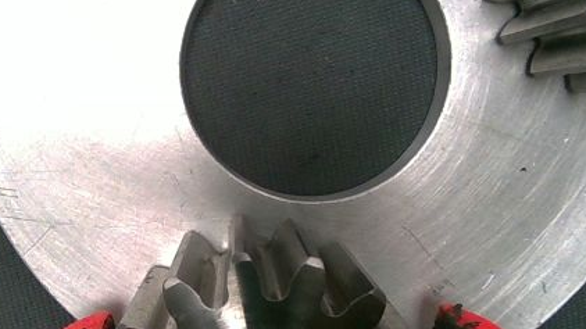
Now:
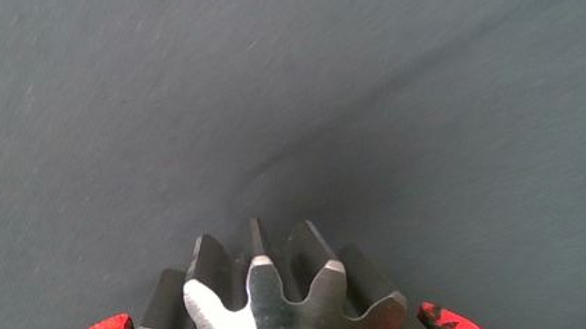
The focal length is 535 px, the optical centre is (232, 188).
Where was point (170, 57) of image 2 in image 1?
out of view
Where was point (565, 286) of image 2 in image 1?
out of view
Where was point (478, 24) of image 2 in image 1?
out of view
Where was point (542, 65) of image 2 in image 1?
out of view
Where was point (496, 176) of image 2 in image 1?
out of view
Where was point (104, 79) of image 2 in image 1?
out of view
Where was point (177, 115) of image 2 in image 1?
out of view
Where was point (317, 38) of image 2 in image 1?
out of view
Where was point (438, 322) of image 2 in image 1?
on the gripper
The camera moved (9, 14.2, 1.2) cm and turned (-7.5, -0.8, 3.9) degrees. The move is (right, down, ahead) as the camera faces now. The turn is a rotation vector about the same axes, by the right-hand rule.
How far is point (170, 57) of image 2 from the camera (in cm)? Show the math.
Match in image 1: out of view, so can't triangulate
Depth by eye ≈ 13.7 cm
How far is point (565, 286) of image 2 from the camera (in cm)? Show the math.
Match in image 1: out of view, so can't triangulate
Depth by eye ≈ 15.0 cm
